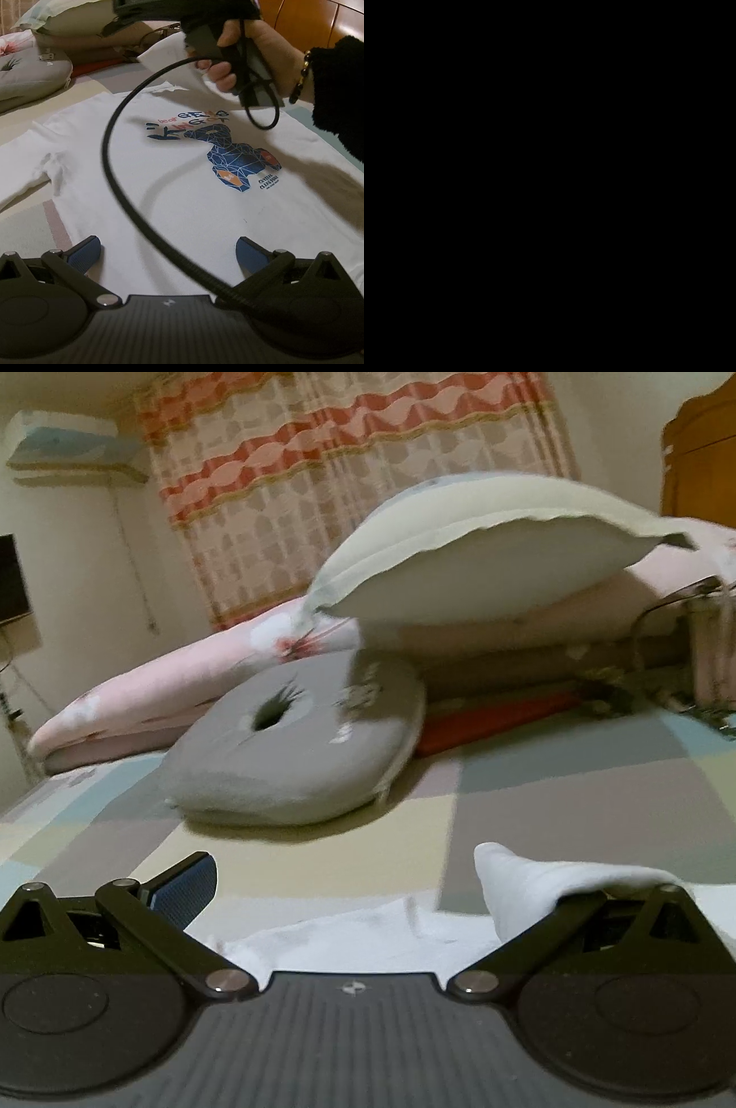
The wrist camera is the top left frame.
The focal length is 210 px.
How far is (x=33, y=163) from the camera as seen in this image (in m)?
0.21

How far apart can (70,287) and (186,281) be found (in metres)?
0.09

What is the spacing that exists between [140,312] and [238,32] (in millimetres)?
217

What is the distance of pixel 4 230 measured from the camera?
0.14 meters

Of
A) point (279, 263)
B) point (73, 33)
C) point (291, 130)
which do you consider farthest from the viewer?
point (73, 33)

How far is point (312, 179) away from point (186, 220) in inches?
7.26

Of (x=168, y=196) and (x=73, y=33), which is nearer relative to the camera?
(x=168, y=196)

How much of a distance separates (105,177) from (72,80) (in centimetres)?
42.7

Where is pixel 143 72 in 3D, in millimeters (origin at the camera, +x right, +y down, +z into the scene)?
(-100, -293, 497)

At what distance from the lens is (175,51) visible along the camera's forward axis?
27.2 centimetres

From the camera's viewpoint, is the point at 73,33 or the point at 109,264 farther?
the point at 73,33

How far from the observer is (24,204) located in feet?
0.53

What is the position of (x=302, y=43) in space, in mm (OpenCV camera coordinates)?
(511, -574, 609)

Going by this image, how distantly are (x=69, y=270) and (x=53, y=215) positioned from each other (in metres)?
0.11

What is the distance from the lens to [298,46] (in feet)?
2.07

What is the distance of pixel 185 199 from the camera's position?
7.27 inches

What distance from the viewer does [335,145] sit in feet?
1.09

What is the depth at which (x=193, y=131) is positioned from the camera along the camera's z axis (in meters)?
0.27

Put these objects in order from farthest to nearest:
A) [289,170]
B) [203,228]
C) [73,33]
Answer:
1. [73,33]
2. [289,170]
3. [203,228]

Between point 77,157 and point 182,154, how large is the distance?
119mm

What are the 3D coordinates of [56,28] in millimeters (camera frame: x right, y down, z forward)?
(-339, -433, 380)

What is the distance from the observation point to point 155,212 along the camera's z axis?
171mm

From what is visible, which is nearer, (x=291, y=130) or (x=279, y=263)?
(x=279, y=263)
